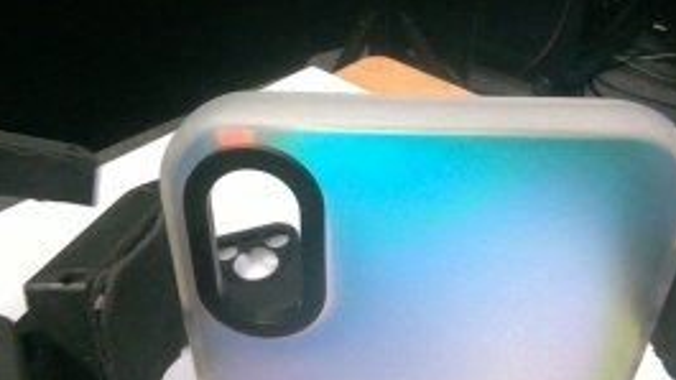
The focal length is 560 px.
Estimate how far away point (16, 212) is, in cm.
42.1
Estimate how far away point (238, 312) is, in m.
0.078
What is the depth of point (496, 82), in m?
1.753
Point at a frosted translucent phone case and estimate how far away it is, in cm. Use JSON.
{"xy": [427, 256], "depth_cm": 7.2}
